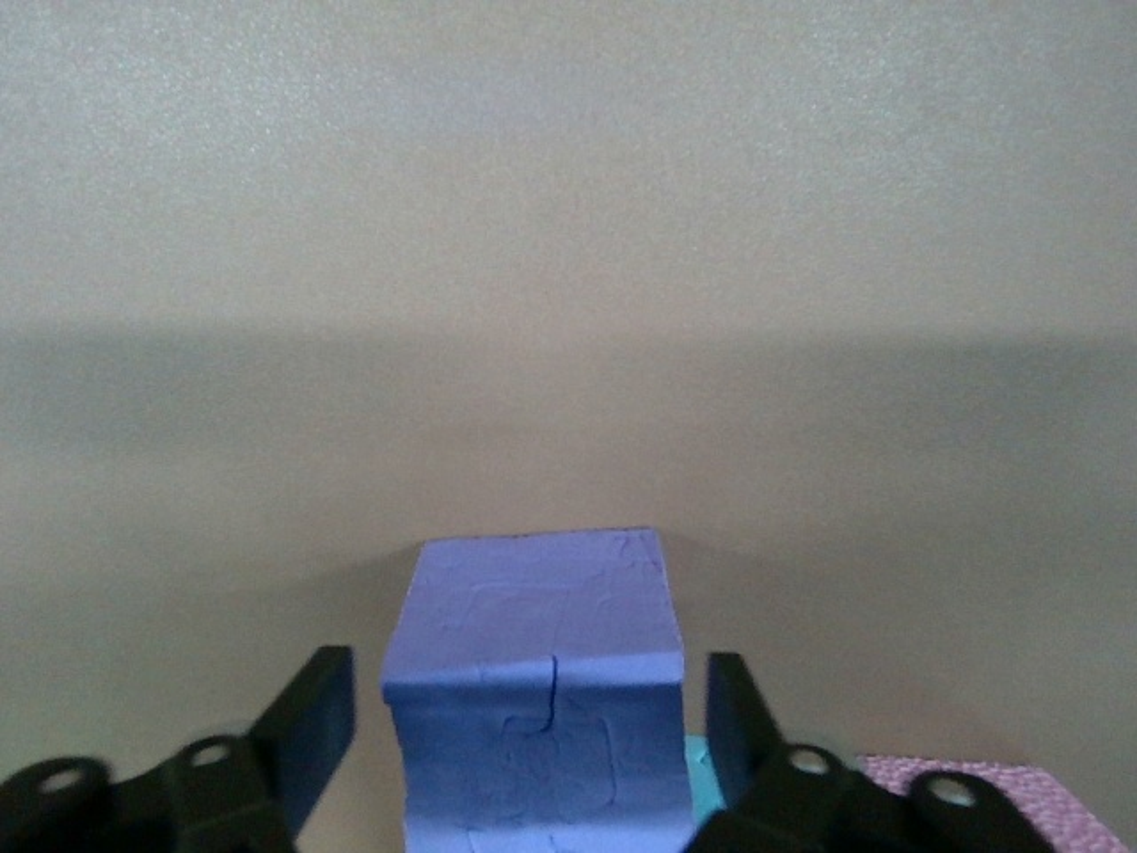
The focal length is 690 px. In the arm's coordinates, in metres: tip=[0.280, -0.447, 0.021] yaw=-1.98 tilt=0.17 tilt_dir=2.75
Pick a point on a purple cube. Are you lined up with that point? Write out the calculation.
Purple cube: at (533, 686)
Where the gripper would land: (530, 694)
Offset right in the image ≈ 0.003 m
Offset up in the image ≈ 0.021 m
Image right, in the arm's axes = (cos(yaw), sin(yaw)) = (cos(-1.98), sin(-1.98)) = (-0.398, -0.917)
Image up, in the arm's axes = (-sin(yaw), cos(yaw)) = (0.917, -0.398)
Move = offset right × image right + offset up × image up = 0.003 × (-0.398, -0.917) + 0.021 × (0.917, -0.398) = (0.018, -0.011) m
Target = tip + move = (0.280, -0.447) + (0.018, -0.011) = (0.298, -0.458) m
Distance to move = √(0.018² + (-0.011)²) = 0.021 m
Lined up (within 0.02 m)? 0.021 ≥ 0.02, so no
